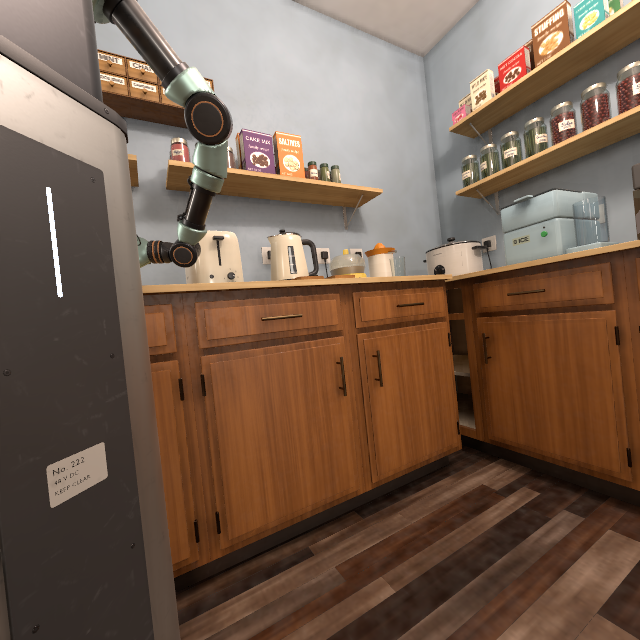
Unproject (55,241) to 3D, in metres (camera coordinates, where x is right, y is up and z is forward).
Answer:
(-0.216, 0.064, 0.254)

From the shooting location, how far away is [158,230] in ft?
4.260

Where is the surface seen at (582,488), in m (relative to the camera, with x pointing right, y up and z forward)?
(0.976, -0.626, 1.158)

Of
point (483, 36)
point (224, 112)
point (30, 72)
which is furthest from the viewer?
point (483, 36)

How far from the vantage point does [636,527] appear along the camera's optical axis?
3.101 feet

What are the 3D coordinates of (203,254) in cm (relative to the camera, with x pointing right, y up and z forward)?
(-36.6, 20.6, 98.0)

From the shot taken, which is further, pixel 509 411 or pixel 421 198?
pixel 421 198

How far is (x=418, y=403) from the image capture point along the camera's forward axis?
1.241 metres

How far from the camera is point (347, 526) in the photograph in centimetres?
108.5

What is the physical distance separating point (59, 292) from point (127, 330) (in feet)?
0.232

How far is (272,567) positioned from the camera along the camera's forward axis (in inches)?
36.93

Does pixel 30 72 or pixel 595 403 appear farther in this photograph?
pixel 595 403

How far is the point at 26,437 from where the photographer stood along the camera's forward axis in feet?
0.731

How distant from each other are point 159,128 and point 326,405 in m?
1.329

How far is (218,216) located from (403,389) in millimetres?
1100

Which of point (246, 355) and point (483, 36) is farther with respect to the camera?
point (483, 36)

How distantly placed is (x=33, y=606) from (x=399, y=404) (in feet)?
3.627

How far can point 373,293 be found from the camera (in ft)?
3.824

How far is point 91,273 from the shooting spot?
28.1 cm

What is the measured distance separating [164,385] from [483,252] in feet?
6.014

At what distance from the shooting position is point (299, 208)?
5.308ft

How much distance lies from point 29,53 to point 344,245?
1538mm

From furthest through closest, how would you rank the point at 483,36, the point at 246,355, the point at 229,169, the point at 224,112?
the point at 483,36
the point at 229,169
the point at 246,355
the point at 224,112
